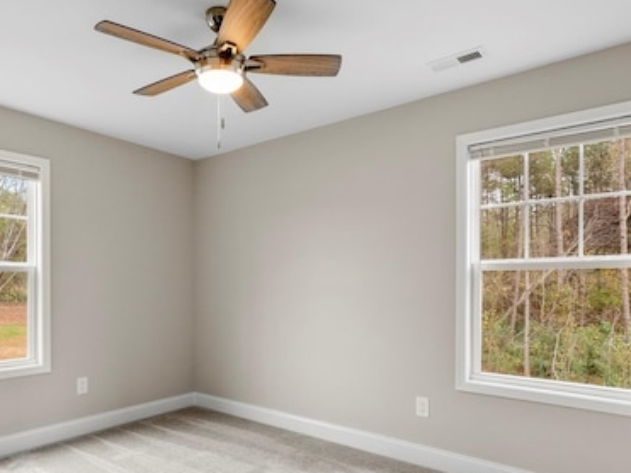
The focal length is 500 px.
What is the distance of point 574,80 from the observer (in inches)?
117

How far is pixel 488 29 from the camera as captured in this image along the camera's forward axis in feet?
8.61

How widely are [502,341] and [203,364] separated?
275 cm

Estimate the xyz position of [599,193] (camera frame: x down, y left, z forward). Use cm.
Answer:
(-23, -157, 297)

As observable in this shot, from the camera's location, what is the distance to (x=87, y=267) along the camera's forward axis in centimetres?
384

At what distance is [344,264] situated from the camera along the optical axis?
3821 mm

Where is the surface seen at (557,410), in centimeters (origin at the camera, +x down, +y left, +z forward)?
(99, -134, 289)

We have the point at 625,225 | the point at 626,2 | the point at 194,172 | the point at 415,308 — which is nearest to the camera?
the point at 626,2

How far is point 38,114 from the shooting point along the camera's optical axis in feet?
11.6

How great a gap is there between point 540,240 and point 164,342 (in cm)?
320

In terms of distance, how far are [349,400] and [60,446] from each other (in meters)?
2.16

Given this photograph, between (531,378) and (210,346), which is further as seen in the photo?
(210,346)

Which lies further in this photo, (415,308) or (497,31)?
(415,308)

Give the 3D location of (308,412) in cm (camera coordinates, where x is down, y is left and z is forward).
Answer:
(142, 7, 394)

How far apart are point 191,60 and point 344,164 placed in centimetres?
183

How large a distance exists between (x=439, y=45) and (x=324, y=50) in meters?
0.61

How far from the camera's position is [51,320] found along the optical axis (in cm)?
355

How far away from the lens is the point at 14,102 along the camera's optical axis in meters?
3.30

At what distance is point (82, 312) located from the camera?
3.78 metres

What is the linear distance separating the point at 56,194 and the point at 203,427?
7.20 feet

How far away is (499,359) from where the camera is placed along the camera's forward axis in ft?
10.6

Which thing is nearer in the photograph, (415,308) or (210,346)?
(415,308)

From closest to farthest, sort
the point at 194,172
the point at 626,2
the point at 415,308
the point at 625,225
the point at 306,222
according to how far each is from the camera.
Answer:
the point at 626,2 < the point at 625,225 < the point at 415,308 < the point at 306,222 < the point at 194,172
